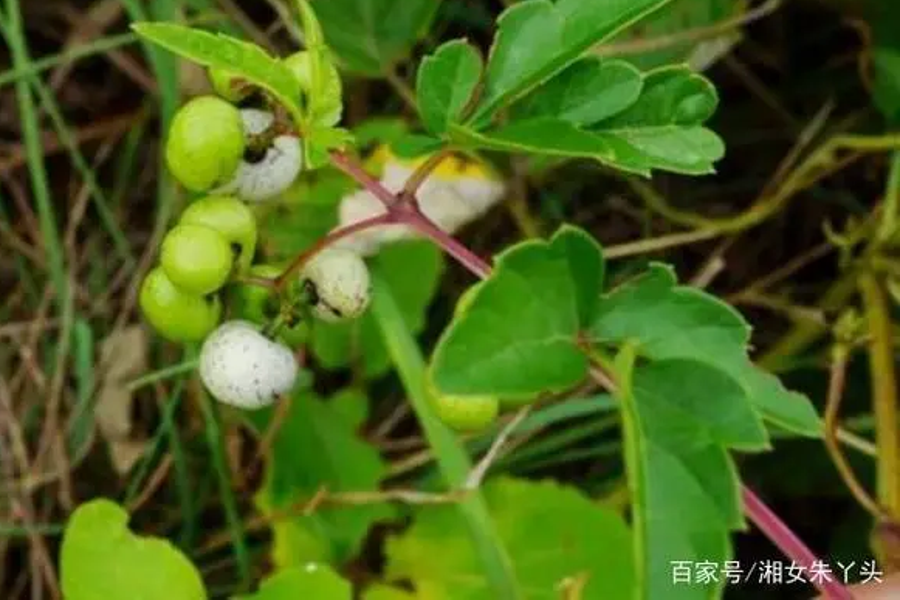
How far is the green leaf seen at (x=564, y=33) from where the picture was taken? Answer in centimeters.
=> 19.9 centimeters
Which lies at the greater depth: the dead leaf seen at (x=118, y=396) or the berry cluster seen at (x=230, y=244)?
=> The dead leaf
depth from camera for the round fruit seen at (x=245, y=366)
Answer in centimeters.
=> 20.5 centimeters
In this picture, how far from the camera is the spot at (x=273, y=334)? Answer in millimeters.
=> 208 millimeters
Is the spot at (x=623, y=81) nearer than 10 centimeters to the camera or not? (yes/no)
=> No
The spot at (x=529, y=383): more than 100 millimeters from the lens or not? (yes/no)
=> Yes
